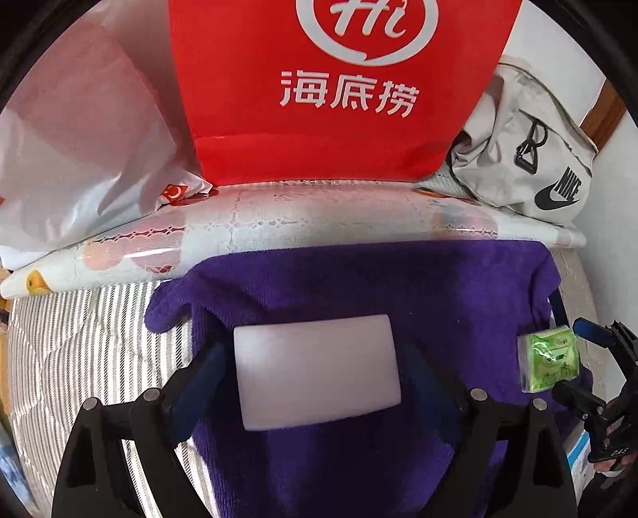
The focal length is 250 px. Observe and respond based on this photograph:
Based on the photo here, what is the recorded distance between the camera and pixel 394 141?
0.167m

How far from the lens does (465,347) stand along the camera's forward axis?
0.155 m

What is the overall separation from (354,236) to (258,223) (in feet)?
0.184

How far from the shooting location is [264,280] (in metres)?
0.126

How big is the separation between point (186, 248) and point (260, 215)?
0.048 m

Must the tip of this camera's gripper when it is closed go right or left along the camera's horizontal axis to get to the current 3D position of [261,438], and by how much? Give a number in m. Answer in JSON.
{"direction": "left", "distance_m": 0.030}

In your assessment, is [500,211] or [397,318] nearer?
[397,318]

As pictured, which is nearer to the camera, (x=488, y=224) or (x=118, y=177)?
(x=118, y=177)

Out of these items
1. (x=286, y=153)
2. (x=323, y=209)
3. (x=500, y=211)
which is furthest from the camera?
(x=500, y=211)

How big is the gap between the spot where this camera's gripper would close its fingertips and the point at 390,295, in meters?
0.062

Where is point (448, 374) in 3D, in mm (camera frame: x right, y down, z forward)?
(52, 38, 80)

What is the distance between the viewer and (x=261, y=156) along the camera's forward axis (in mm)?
168

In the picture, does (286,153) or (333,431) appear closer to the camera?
(333,431)

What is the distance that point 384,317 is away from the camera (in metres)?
0.123

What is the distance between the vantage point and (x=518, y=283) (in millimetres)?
182

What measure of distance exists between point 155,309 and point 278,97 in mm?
149

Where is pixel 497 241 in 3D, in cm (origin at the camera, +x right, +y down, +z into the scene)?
(15.6, -3.0, 16.6)

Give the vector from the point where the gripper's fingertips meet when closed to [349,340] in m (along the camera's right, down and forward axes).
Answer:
(0.017, -0.004, -0.016)

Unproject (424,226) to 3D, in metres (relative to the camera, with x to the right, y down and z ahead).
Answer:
(0.075, -0.034, 0.154)

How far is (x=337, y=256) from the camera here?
13.5 centimetres

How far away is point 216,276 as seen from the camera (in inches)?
4.64

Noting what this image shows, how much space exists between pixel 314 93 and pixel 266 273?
11.9 cm

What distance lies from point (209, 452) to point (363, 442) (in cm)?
8.8

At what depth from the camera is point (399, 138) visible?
0.164 meters

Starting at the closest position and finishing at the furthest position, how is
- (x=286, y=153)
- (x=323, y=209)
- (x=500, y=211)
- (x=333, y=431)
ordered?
(x=333, y=431), (x=323, y=209), (x=286, y=153), (x=500, y=211)

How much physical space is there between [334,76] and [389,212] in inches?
3.87

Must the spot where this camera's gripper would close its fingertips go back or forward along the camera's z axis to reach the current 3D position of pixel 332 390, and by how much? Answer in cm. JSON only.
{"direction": "back", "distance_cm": 2.7}
